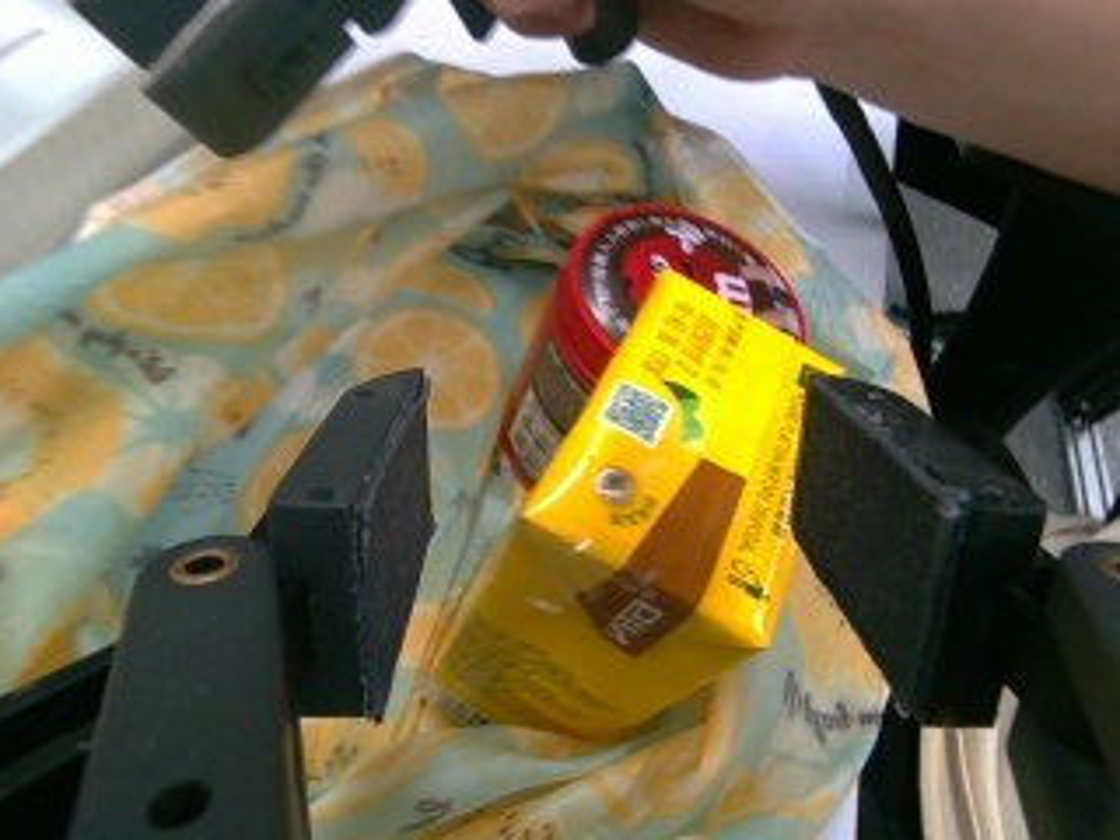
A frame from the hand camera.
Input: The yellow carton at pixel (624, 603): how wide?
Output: That'd be about 39 mm.
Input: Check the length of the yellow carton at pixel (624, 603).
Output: It comes to about 92 mm.
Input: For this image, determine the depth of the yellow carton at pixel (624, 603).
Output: The depth is 113 mm.
